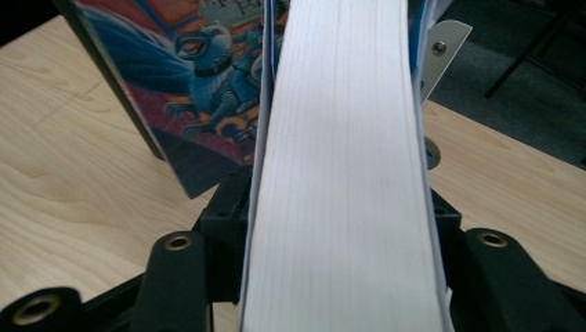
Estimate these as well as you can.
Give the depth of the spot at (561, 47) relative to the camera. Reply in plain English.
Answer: 145.8 cm.
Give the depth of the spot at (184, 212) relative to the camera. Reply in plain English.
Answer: 30.5 cm.
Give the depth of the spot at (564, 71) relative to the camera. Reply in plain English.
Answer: 137.6 cm.
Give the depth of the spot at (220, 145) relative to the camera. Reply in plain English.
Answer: 28.7 cm.
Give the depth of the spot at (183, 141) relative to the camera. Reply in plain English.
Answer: 25.1 cm.
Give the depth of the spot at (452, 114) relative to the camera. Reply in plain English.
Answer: 38.3 cm.
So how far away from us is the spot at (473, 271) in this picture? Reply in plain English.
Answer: It's roughly 6.5 cm from the lens.
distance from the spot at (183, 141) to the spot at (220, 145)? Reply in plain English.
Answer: Close to 4.2 cm.
